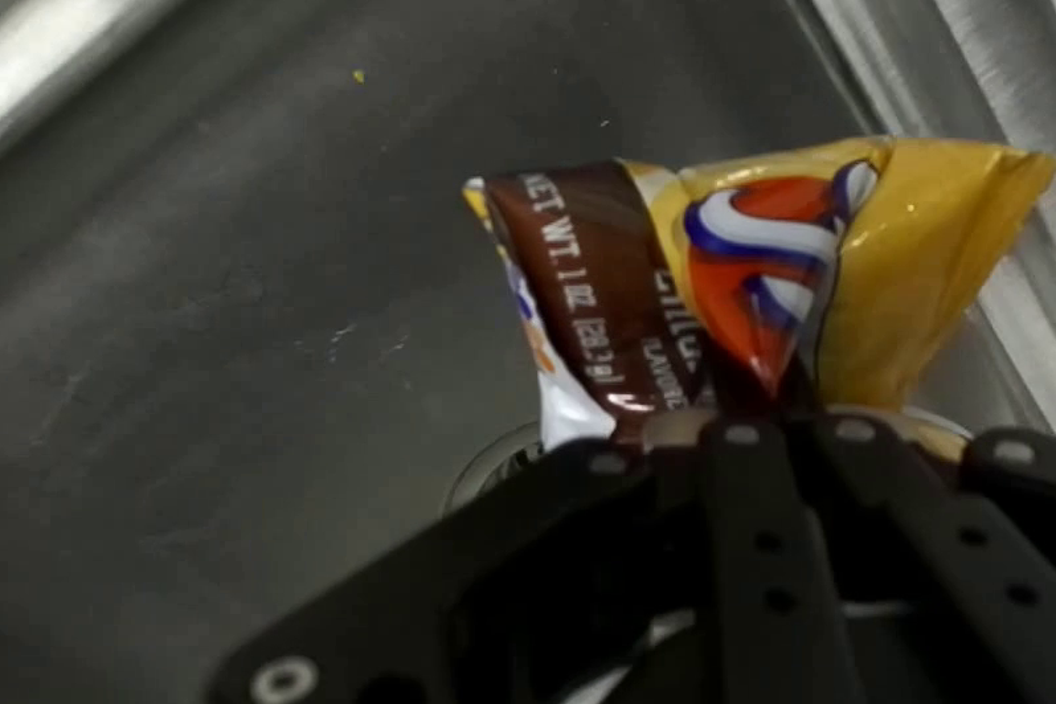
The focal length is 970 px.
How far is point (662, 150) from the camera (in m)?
0.374
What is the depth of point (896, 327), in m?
0.148
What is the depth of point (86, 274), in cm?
34.7
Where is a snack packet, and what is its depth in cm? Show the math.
Location: (814, 254)
Edges: (522, 315), (1005, 251)
Apparent span = √((1005 − 522)² + (315 − 251)²) = 487 px
Real span ≈ 7.5 cm
Depth = focal length × real span / apparent span = 970 × 7.5 / 487 = 14.9 cm
